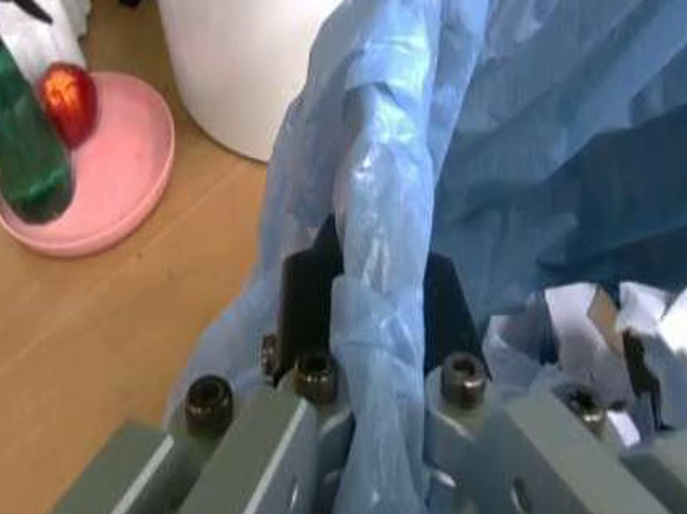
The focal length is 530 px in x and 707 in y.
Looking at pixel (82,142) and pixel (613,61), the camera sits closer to pixel (613,61).
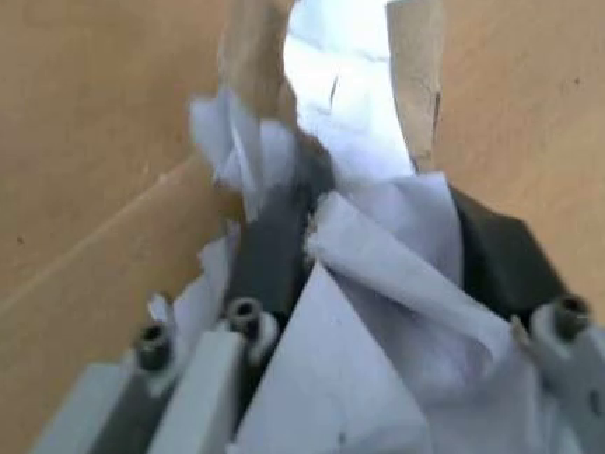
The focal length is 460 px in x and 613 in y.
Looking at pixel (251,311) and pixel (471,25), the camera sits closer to pixel (251,311).
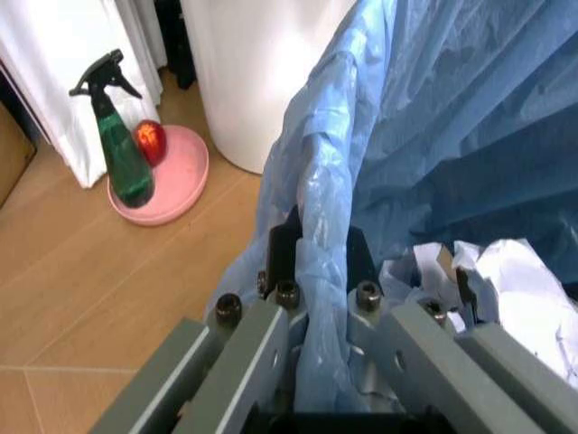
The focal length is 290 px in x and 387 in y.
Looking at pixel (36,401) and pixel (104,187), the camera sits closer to pixel (36,401).
